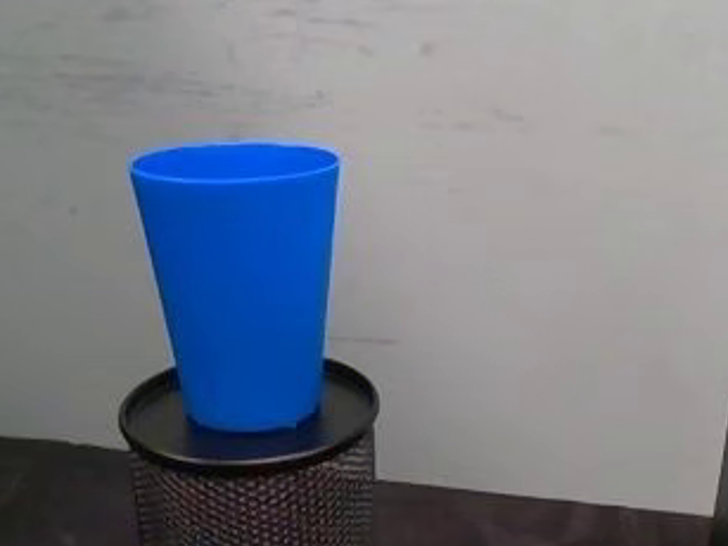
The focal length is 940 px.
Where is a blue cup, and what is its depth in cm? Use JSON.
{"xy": [235, 214], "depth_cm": 26.0}
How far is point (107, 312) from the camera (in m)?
0.792
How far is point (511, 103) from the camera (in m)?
0.672
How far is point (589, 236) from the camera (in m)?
0.703
